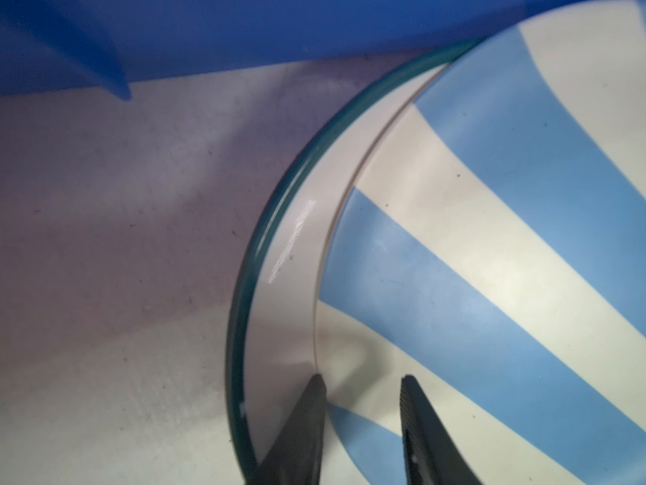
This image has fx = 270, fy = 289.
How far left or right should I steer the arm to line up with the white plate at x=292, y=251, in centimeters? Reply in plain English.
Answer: To line the gripper up with the white plate at x=292, y=251, it needs to move 2.0 centimeters left.
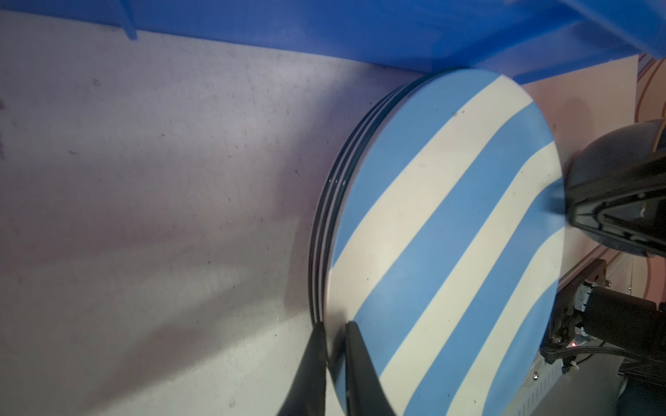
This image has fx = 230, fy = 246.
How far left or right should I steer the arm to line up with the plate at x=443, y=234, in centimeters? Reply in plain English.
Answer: To line the gripper up with the plate at x=443, y=234, it needs to move 5.9 centimeters right.
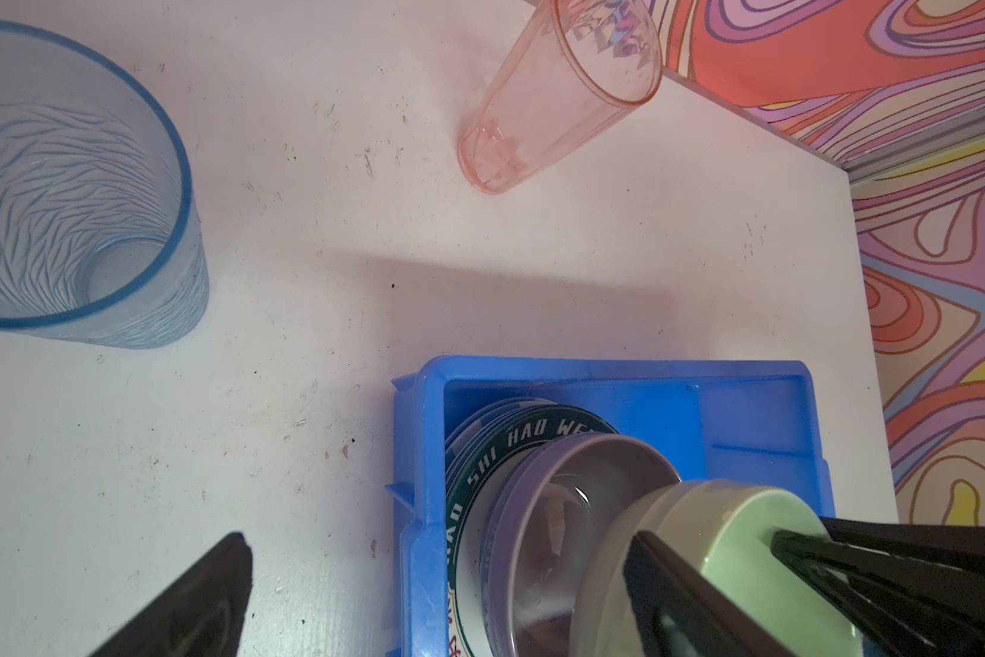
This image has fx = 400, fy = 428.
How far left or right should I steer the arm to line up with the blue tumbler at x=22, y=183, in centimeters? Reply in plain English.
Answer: To line the gripper up with the blue tumbler at x=22, y=183, it needs to move 16.9 centimeters left.
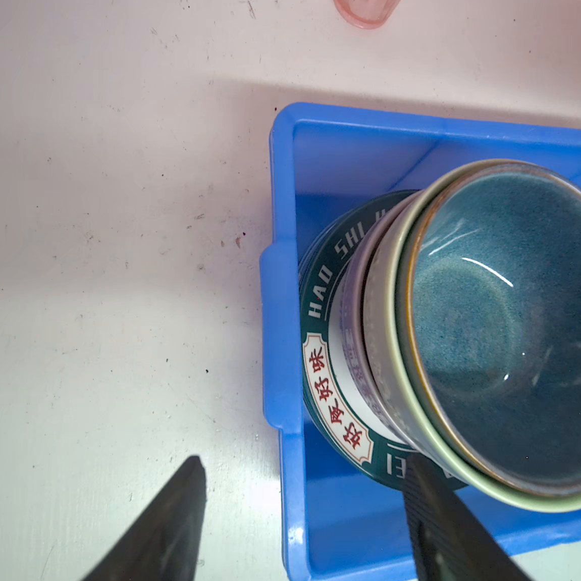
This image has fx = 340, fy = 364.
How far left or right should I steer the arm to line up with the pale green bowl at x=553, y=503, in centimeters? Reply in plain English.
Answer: To line the gripper up with the pale green bowl at x=553, y=503, it needs to move 10.5 centimeters right.
